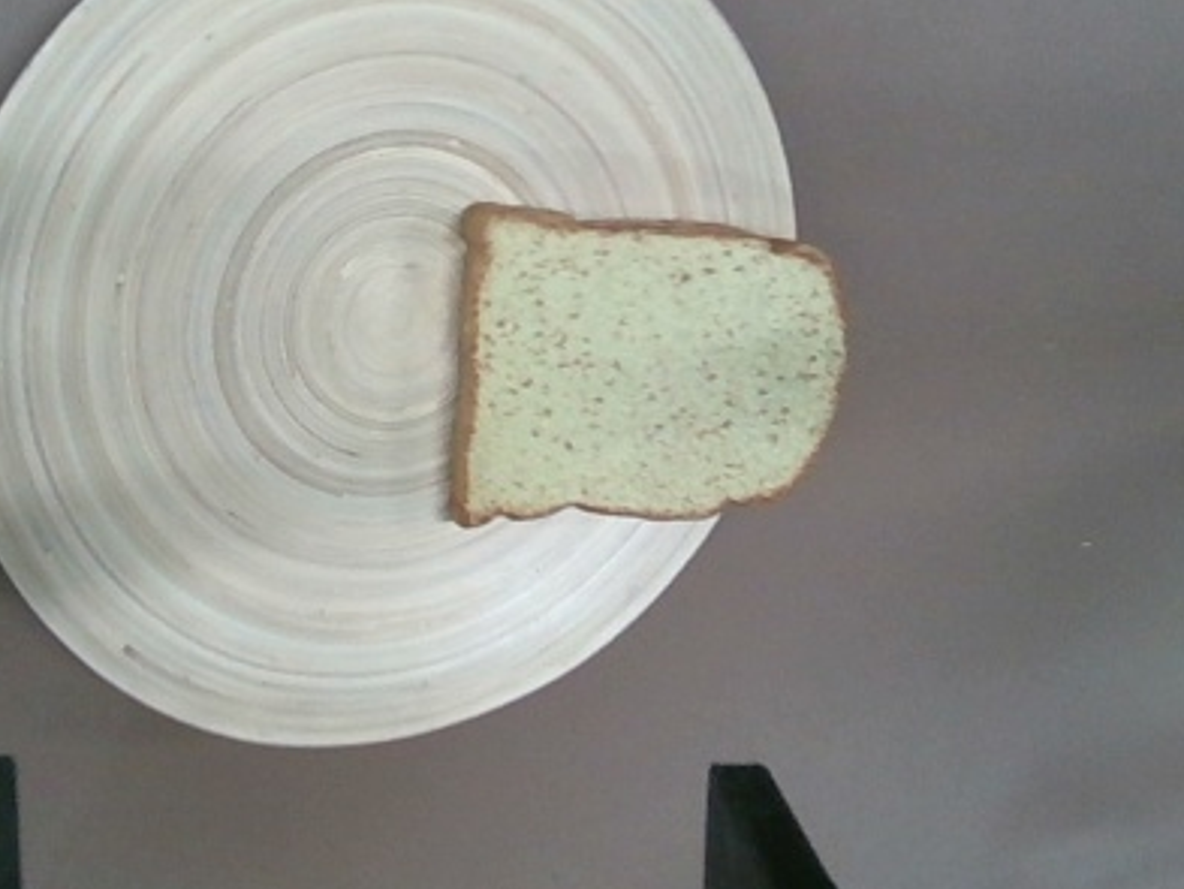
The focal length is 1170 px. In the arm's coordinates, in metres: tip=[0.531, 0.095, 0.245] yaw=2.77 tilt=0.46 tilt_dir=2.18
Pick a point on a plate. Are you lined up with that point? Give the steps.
Plate: at (200, 299)
Where the gripper would land: (124, 323)
Error right in the image ≈ 0.025 m
Error up in the image ≈ 0.003 m
Image right, in the arm's axes = (cos(yaw), sin(yaw)) = (cos(2.77), sin(2.77)) = (-0.932, 0.363)
Image up, in the arm's axes = (-sin(yaw), cos(yaw)) = (-0.363, -0.932)
Move = error right · image right + error up · image up = 0.025 · (-0.932, 0.363) + 0.003 · (-0.363, -0.932) = (-0.024, 0.006) m
Target = tip + move = (0.531, 0.095) + (-0.024, 0.006) = (0.507, 0.101) m
Length of the move = √((-0.024)² + 0.006²) = 0.025 m
Lined up (within 0.02 m)? 0.025 ≥ 0.02, so no
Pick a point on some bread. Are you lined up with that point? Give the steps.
Bread: at (649, 363)
Where the gripper would land: (124, 323)
Error right in the image ≈ 0.177 m
Error up in the image ≈ -0.033 m
Image right, in the arm's axes = (cos(yaw), sin(yaw)) = (cos(2.77), sin(2.77)) = (-0.932, 0.363)
Image up, in the arm's axes = (-sin(yaw), cos(yaw)) = (-0.363, -0.932)
Move = error right · image right + error up · image up = 0.177 · (-0.932, 0.363) + (-0.033) · (-0.363, -0.932) = (-0.153, 0.095) m
Target = tip + move = (0.531, 0.095) + (-0.153, 0.095) = (0.378, 0.190) m
Length of the move = √((-0.153)² + 0.095²) = 0.180 m
Lined up (within 0.02 m)? 0.180 ≥ 0.02, so no
